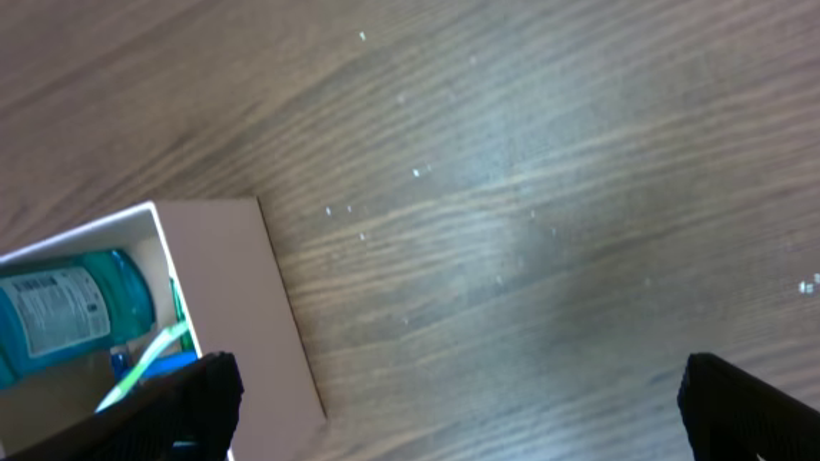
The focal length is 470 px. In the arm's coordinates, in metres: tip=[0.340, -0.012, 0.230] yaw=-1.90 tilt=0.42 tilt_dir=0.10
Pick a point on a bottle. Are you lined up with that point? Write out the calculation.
Bottle: at (75, 299)
Spot straight below the gripper: (516, 242)
Gap right in the picture ≈ -0.312 m
Gap up in the picture ≈ -0.044 m
Picture right, in the arm's axes = (cos(yaw), sin(yaw)) = (cos(-1.90), sin(-1.90)) = (-0.323, -0.946)
Picture up, in the arm's axes = (-sin(yaw), cos(yaw)) = (0.946, -0.323)
Move = gap right · picture right + gap up · picture up = -0.312 · (-0.323, -0.946) + (-0.044) · (0.946, -0.323) = (0.059, 0.309) m
Target = tip + move = (0.340, -0.012) + (0.059, 0.309) = (0.399, 0.297) m
Length of the move = √(0.059² + 0.309²) = 0.315 m
Lined up (within 0.02 m)? 0.315 ≥ 0.02, so no
